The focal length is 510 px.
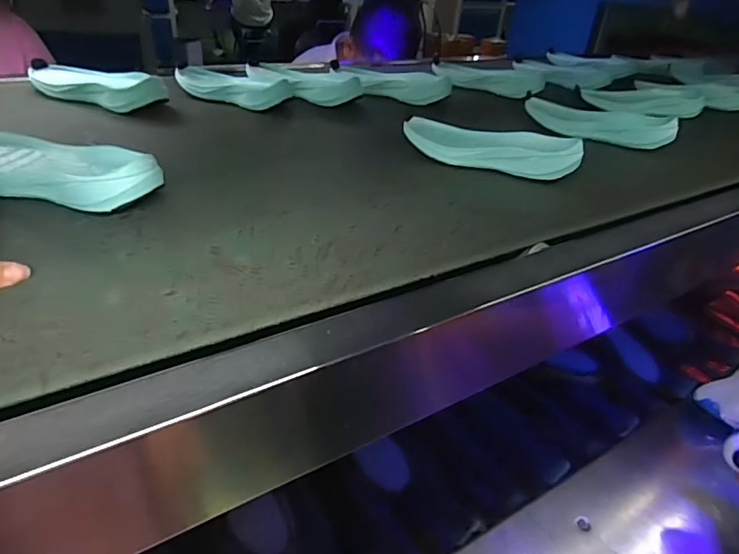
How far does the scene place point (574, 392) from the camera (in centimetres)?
88.3

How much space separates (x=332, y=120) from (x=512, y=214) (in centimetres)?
34.0

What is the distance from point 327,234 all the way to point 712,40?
1.73m

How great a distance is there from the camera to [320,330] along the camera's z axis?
333mm

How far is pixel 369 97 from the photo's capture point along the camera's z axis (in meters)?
0.85

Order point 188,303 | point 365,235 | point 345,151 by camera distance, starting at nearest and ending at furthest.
1. point 188,303
2. point 365,235
3. point 345,151

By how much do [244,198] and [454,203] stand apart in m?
0.22

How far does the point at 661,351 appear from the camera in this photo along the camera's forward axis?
1.06 metres

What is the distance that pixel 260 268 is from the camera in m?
0.41

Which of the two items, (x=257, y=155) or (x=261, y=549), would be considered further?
(x=261, y=549)

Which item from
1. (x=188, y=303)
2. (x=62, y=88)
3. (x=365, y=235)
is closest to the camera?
(x=188, y=303)

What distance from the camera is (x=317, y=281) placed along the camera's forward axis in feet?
1.30

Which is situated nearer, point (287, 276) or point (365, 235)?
point (287, 276)

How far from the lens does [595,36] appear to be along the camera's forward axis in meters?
1.47

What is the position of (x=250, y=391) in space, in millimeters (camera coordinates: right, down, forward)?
(-66, 64, 288)

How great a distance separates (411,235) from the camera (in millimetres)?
469

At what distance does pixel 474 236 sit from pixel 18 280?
14.57 inches

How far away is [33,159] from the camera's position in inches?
20.49

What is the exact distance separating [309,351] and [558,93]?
0.80 meters

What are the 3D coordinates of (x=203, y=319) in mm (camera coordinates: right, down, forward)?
(-113, 28, 351)

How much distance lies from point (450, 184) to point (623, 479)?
1.733ft

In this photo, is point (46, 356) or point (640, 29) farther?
point (640, 29)

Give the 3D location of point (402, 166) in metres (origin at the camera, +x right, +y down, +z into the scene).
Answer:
(0.039, -0.132, 0.607)
